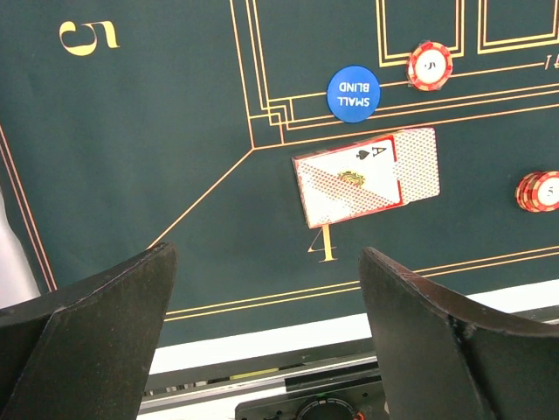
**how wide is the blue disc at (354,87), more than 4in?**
Nope.

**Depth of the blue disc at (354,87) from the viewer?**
305mm.

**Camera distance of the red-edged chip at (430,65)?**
302mm.

